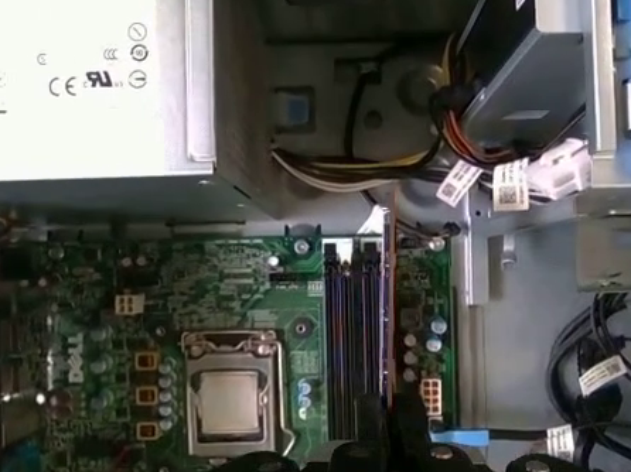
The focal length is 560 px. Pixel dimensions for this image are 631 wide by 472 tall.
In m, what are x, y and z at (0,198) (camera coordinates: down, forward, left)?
(-0.013, 0.197, 0.108)

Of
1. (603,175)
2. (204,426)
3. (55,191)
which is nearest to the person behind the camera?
(603,175)

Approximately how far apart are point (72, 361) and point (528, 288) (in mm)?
253

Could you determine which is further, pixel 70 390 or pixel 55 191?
pixel 70 390

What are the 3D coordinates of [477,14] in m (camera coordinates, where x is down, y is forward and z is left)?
(-0.089, 0.226, -0.066)

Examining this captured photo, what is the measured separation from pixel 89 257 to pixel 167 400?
0.286 ft

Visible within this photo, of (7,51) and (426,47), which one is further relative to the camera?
(426,47)

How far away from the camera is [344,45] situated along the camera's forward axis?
31.4 centimetres

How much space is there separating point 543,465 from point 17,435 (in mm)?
282

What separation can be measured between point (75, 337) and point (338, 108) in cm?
18.9

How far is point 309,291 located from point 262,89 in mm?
105

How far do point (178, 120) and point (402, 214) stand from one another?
0.564ft

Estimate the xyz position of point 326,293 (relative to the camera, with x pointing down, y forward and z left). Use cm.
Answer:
(3.0, 29.1, -0.6)

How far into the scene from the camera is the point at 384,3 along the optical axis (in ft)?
0.871

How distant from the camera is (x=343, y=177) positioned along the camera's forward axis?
298 millimetres

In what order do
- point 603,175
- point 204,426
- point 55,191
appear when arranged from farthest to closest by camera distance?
point 204,426
point 55,191
point 603,175

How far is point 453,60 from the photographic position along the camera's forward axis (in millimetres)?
269

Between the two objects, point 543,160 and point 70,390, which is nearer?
point 543,160

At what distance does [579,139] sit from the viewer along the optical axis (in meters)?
0.186

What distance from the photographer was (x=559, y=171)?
0.589 feet

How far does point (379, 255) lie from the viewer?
28.1 centimetres

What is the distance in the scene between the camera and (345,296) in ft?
0.952

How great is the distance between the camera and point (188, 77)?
0.162 m
